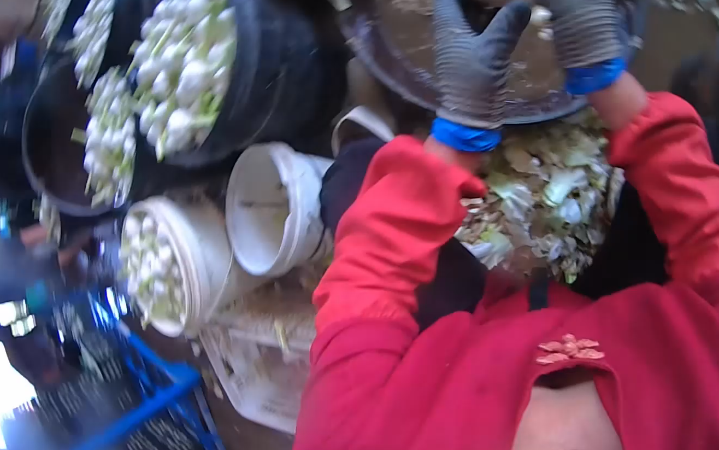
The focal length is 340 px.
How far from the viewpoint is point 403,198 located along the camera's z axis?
0.966 feet

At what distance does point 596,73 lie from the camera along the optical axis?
0.205m

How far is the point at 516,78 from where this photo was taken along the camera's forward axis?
21.78 inches

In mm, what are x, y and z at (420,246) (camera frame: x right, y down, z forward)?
(54, 19, 294)

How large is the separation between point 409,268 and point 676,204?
0.256 metres

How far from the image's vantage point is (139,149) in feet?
2.033

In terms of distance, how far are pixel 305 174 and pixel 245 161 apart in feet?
0.600

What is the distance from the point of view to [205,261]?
691mm

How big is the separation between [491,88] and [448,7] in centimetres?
8.3

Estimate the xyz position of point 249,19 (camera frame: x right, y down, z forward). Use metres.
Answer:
(-0.175, -0.303, 0.423)

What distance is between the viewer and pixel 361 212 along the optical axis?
0.311m

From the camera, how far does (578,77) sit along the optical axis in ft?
0.731

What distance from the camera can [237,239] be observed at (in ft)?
2.471

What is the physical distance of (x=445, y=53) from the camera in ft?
0.807

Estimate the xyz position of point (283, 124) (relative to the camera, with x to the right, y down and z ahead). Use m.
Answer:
(-0.157, -0.200, 0.653)

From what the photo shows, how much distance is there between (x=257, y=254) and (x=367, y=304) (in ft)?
1.780

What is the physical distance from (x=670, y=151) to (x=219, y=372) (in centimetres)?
114.2
